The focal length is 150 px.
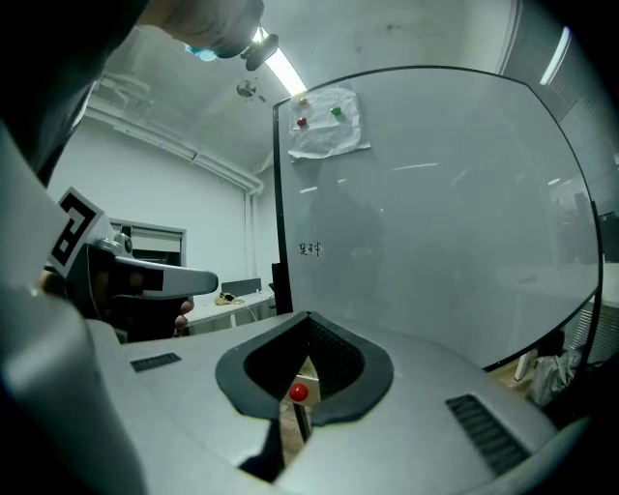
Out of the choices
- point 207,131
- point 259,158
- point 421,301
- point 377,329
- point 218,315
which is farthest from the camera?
point 259,158

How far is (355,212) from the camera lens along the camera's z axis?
0.286 m

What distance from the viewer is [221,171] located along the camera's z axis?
2.130 meters

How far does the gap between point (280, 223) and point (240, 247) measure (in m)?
2.472

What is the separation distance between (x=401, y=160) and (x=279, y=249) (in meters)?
0.340

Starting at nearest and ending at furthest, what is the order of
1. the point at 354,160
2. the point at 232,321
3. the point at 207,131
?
the point at 354,160
the point at 232,321
the point at 207,131

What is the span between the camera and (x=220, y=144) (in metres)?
2.224

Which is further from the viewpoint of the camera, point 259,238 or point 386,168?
point 259,238

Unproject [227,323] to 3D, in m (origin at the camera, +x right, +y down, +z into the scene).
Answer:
(-1.097, 1.062, 1.676)

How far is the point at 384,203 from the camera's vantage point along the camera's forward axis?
26.5cm

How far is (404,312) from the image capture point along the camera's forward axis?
0.234m

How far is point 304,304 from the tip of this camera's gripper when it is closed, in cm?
21.8

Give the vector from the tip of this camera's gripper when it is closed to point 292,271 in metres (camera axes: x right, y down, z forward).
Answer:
(-0.032, 0.008, 0.219)

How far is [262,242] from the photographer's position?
277.1 cm

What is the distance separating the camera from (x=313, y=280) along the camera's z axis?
30.6 cm

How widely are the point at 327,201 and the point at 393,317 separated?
0.271m

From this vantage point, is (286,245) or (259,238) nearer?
(286,245)

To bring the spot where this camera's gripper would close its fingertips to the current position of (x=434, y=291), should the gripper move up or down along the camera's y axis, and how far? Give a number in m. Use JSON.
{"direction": "down", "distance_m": 0.035}

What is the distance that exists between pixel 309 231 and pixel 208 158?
2497mm

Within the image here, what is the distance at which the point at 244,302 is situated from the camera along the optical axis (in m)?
1.782

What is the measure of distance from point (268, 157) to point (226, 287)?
2.415m

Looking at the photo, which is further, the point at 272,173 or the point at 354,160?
the point at 272,173

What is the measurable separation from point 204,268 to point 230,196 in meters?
1.397

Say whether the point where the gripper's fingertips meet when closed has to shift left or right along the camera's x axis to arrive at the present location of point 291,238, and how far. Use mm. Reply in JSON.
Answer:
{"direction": "left", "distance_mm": 35}

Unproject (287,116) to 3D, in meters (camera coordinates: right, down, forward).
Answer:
(-0.070, -0.409, 0.379)

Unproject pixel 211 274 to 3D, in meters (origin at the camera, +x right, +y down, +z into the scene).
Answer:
(-0.105, 0.032, 0.138)

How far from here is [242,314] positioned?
2280mm
